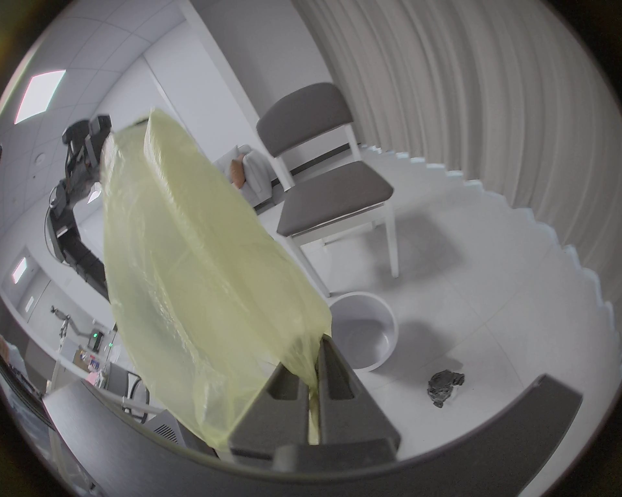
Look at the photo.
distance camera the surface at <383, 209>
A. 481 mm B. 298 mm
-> A
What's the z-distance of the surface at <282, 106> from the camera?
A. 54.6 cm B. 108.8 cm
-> A
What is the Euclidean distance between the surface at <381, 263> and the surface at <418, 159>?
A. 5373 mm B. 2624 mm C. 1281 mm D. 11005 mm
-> C
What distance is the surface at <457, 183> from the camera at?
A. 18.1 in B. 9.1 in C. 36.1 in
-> C
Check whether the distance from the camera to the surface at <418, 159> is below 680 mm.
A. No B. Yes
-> A
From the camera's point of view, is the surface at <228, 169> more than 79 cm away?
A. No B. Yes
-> B
